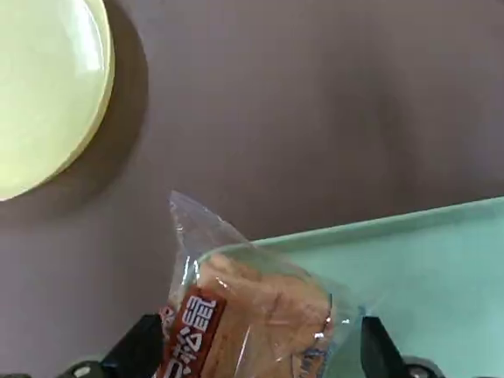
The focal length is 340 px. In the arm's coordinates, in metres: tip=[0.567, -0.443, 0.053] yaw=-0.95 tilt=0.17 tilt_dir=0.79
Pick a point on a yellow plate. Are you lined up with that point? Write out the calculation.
Yellow plate: pixel (57, 68)
Going straight down, the gripper lands at: (263, 321)
Gap right in the image ≈ -0.139 m
Gap up in the image ≈ 0.146 m
Image right, in the arm's axes = (cos(yaw), sin(yaw)) = (cos(-0.95), sin(-0.95)) = (0.582, -0.813)
Image up, in the arm's axes = (-sin(yaw), cos(yaw)) = (0.813, 0.582)
Move = gap right × image right + gap up × image up = -0.139 × (0.582, -0.813) + 0.146 × (0.813, 0.582) = (0.038, 0.198) m
Goal = tip + move = (0.567, -0.443) + (0.038, 0.198) = (0.605, -0.245) m
Length of the move = √(0.038² + 0.198²) = 0.202 m
Lined up (within 0.02 m)? 0.202 ≥ 0.02, so no
